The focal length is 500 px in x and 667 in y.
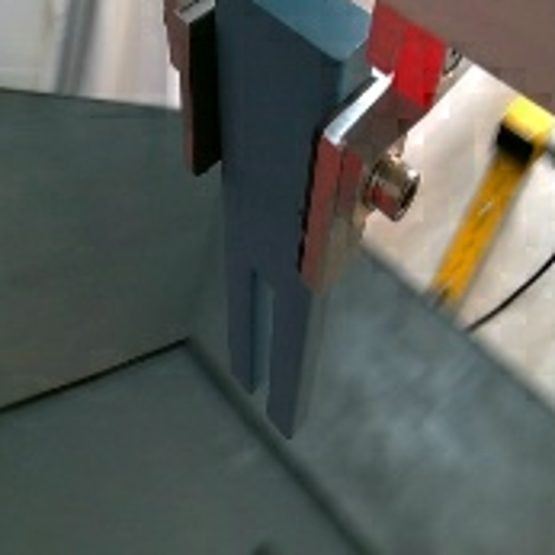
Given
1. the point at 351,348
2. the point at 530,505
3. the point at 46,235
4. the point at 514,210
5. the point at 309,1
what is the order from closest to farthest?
the point at 309,1
the point at 46,235
the point at 530,505
the point at 351,348
the point at 514,210

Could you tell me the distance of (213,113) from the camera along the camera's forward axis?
0.488 ft

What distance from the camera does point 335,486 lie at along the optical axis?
19.80 inches

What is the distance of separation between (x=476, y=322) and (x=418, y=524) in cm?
23.5

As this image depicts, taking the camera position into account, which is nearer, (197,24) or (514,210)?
(197,24)

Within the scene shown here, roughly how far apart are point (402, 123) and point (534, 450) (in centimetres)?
47.1

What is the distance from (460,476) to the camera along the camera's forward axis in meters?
0.495

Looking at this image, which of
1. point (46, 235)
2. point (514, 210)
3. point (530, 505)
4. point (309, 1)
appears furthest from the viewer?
point (514, 210)

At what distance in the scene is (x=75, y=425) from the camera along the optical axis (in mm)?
432

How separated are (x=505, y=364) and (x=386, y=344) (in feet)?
0.391

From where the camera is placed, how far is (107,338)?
0.491m

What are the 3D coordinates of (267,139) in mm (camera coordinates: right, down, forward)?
(-3, -29, 141)

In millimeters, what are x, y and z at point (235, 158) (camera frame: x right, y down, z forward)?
(-13, -27, 155)

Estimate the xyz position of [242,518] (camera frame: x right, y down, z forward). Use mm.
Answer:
(-32, 163, 446)

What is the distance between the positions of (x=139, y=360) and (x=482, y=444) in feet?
1.160

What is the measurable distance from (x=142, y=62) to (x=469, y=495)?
2.417ft

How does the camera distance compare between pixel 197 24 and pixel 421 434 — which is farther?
pixel 421 434

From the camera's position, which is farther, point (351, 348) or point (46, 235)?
point (351, 348)

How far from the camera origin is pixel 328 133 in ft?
0.363

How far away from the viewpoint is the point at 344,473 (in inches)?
19.93

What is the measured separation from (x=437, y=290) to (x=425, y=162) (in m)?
0.125

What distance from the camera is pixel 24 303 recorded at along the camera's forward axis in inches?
16.67

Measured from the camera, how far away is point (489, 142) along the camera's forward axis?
614 mm
